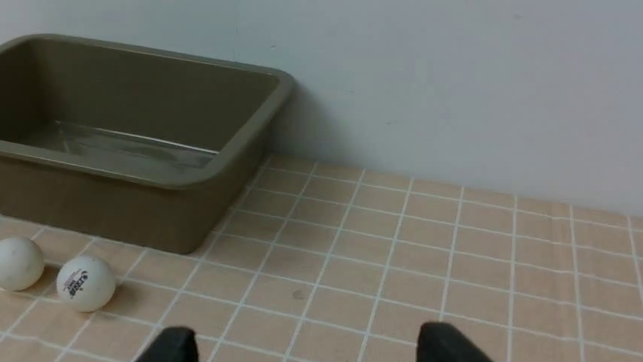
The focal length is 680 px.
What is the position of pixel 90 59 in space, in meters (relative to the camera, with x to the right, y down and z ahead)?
(-0.234, -0.123, 0.684)

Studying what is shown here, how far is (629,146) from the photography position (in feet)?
2.013

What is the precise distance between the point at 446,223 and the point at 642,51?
0.687 feet

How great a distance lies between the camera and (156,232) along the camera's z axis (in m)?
0.538

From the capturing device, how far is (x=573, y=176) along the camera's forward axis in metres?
0.641

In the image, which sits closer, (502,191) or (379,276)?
(379,276)

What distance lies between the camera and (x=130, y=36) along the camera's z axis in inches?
27.34

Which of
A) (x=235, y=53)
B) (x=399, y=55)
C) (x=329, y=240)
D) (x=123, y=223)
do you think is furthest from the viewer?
(x=235, y=53)

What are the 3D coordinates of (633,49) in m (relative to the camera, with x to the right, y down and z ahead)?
(0.252, -0.106, 0.572)

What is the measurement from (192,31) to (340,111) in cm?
16.6

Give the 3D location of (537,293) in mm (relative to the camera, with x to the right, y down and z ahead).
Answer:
(167, 88, 537)

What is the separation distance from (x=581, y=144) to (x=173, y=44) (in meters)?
0.400

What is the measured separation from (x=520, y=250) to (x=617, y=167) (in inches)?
4.93

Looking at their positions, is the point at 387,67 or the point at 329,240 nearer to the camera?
the point at 329,240

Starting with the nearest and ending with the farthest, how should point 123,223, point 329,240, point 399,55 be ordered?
point 123,223, point 329,240, point 399,55

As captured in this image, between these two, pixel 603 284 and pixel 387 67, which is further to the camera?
pixel 387 67

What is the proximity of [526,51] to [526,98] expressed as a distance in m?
0.043

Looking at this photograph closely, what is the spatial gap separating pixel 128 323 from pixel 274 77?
0.272 m

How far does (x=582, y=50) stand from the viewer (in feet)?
1.914

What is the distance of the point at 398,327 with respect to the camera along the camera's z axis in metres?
0.496

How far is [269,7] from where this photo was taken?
2.093ft

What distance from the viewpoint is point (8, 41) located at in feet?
2.425

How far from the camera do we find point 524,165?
648 mm
